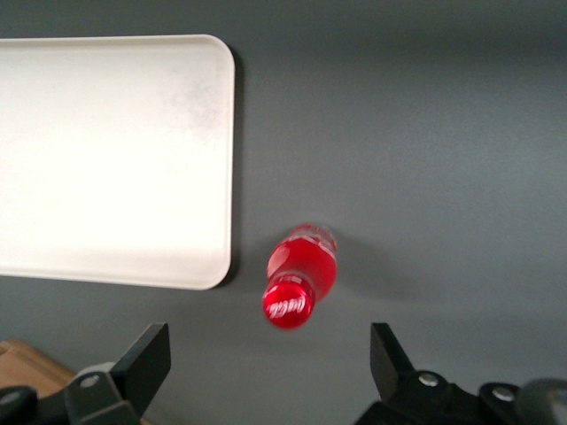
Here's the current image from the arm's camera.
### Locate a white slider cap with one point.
No white slider cap visible

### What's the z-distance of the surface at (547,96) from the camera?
Approximately 32.2 cm

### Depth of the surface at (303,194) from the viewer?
Approximately 35.3 cm

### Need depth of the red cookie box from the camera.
Not found

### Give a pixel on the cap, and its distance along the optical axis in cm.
(288,304), 17.8 cm

